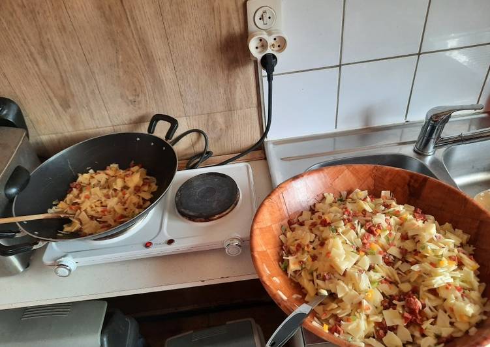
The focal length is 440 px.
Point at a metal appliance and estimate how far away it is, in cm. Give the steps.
Position in the image: (169, 227)
Opposite edges: (44, 263), (254, 198)
Apparent size = sqrt((254 - 44)^2 + (263 - 198)^2) = 220 px
True size: about 44.3 cm
Depth = focal length * true size / apparent size = 440 * 44.3 / 220 = 88.6 cm
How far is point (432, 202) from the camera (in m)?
0.802
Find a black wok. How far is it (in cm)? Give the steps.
Position in the image: (96, 160)
Opposite edges: (14, 214), (175, 130)
Apparent size = sqrt((175 - 14)^2 + (214 - 130)^2) = 182 px
True size: about 41.2 cm
Depth = focal length * true size / apparent size = 440 * 41.2 / 182 = 99.6 cm
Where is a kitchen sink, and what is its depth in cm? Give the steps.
Position in the image: (383, 161)
Opposite edges: (309, 167), (489, 167)
Apparent size = 489 - 309 = 180 px
True size: about 40.8 cm
Depth = focal length * true size / apparent size = 440 * 40.8 / 180 = 99.7 cm
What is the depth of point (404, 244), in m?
0.753
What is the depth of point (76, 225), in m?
0.898
